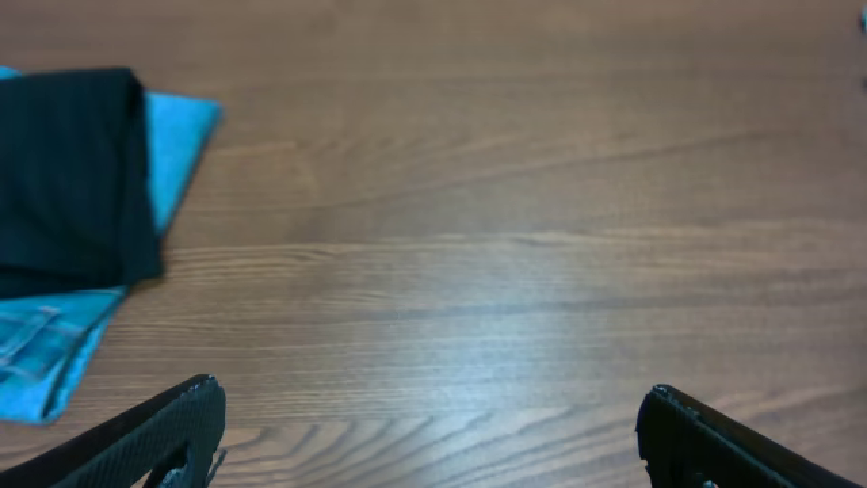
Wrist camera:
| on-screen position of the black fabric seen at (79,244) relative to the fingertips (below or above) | Above. |
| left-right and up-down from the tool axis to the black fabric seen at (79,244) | 11.1 in left, 3.1 in down. |
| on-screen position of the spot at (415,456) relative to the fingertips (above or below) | Below. |
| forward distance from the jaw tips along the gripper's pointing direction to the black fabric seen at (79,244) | 9.4 in. |
